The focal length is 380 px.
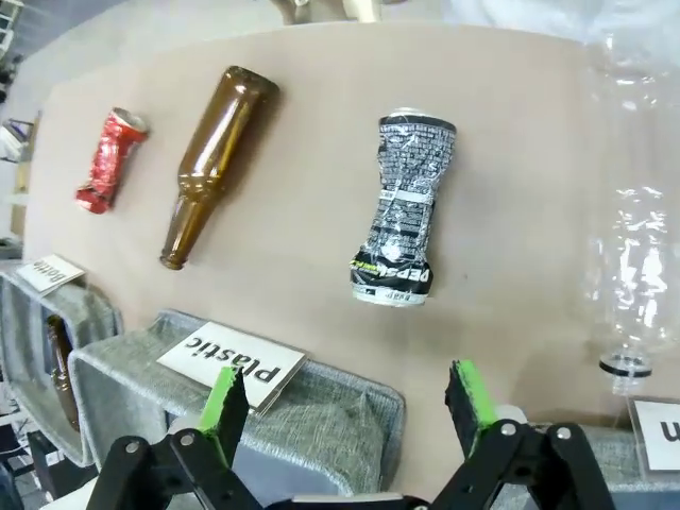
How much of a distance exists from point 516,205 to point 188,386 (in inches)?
10.92

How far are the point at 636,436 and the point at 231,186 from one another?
0.40 meters

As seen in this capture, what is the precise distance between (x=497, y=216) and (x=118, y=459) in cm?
26.6

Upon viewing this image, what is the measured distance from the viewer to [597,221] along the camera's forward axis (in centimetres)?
23.3

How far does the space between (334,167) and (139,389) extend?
0.23 m

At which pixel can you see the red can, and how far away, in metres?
(109, 159), 0.373 metres

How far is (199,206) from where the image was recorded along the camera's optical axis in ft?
1.06

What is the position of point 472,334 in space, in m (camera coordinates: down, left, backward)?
(0.054, -0.099, -0.272)

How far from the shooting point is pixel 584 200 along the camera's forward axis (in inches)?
9.29

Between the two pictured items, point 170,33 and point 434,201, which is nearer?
point 434,201

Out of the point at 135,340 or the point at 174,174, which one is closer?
the point at 135,340

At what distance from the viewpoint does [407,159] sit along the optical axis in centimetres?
24.0

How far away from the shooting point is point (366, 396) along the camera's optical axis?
0.945 feet

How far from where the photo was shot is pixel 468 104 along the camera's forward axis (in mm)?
265

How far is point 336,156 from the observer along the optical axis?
1.008 feet

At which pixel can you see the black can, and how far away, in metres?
(404,207), 0.248 metres

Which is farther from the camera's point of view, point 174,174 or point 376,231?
point 174,174

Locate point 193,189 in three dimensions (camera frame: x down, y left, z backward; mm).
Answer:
(-64, 128, -316)

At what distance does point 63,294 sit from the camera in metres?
0.40
